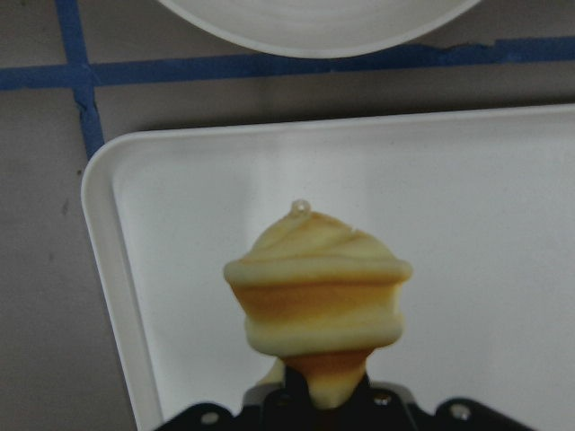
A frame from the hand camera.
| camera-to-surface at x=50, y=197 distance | 21 centimetres |
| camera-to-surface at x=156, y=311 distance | 23 centimetres |
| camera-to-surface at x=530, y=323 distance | 22 centimetres |
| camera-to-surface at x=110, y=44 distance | 19 centimetres |
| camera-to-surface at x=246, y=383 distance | 25 centimetres |
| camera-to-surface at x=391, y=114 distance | 19 centimetres |
